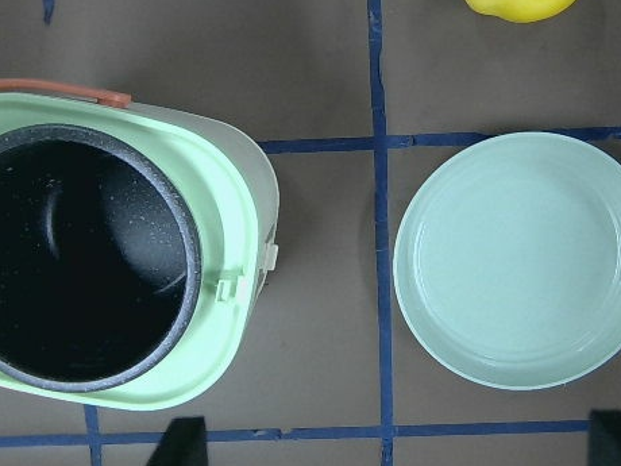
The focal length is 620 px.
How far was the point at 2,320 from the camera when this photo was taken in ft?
1.22

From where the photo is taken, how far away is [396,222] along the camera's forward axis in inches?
19.29

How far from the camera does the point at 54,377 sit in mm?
349

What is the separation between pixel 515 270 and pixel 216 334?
0.26 m

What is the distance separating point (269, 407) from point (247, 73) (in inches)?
10.74

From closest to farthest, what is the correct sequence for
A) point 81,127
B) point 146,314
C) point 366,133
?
point 81,127, point 146,314, point 366,133

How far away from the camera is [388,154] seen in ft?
1.57

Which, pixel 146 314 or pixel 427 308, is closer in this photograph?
pixel 146 314

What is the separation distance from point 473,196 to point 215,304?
23.5 cm

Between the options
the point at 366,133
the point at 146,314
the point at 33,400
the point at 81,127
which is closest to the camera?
the point at 81,127

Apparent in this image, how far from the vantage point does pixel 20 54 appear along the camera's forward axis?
1.588 ft

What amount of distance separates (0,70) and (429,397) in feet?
1.40

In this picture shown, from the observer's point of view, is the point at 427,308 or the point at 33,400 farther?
the point at 33,400

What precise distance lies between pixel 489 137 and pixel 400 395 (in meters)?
0.22

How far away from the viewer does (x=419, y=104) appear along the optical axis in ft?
1.54

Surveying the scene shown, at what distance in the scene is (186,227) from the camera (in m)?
0.31

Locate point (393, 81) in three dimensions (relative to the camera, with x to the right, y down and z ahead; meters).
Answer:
(0.063, -0.115, 0.466)

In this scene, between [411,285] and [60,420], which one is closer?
[411,285]

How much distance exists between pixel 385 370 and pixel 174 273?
19.0 centimetres

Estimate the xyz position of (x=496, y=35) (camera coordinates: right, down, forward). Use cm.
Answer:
(13.9, -14.8, 45.2)

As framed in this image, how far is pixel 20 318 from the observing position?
0.39 metres

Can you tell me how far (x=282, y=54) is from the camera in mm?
469

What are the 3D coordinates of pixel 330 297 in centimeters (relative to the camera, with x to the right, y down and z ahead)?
(1.6, 5.2, 50.8)
